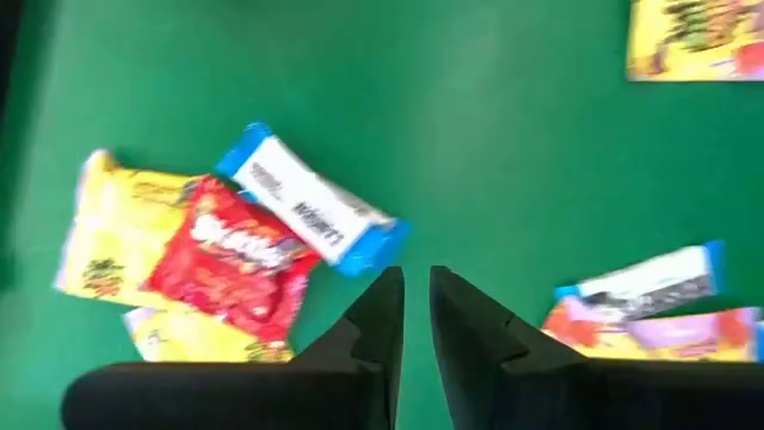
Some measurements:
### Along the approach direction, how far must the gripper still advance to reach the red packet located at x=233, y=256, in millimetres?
97 millimetres

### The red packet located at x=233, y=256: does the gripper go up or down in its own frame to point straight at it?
down

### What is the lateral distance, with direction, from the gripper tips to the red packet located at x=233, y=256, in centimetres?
9.4 centimetres left

